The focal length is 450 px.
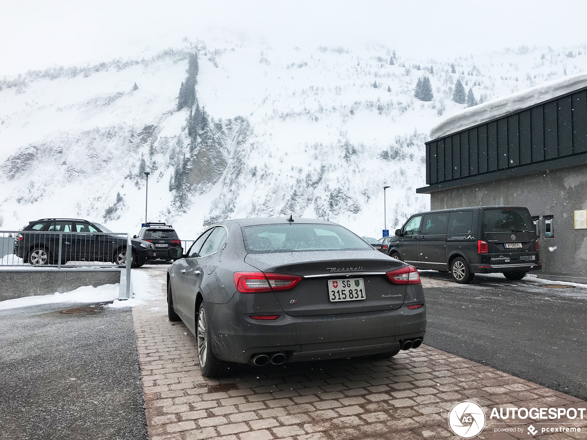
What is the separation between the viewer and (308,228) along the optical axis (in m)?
4.80

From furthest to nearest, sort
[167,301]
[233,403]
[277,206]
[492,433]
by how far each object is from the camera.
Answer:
[277,206] → [167,301] → [233,403] → [492,433]

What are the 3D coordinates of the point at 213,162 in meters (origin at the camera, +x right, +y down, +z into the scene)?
(-13.60, -9.83, 77.38)

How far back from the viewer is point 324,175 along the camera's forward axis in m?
65.2

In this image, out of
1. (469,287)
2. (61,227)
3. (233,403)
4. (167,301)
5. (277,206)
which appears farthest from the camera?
(277,206)

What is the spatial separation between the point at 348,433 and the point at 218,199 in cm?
6740

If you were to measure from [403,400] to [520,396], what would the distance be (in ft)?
3.07

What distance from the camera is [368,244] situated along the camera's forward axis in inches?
186

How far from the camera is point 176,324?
6777 millimetres

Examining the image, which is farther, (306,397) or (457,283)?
(457,283)

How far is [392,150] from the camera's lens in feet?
228

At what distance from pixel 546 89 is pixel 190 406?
14314 mm

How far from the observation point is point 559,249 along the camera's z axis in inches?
497

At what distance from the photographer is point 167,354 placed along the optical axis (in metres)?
5.02

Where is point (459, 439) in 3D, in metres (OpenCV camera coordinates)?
(1.04, 1.38, 2.84)

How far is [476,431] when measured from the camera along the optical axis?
294cm

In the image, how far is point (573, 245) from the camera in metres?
12.2

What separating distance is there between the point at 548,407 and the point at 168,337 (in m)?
4.33

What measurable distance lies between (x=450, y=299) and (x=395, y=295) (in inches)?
220

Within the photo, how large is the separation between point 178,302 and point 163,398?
235 centimetres

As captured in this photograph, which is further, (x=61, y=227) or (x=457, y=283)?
(x=61, y=227)

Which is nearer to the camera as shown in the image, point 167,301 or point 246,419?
point 246,419

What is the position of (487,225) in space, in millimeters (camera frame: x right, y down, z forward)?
(4761, 136, 11141)
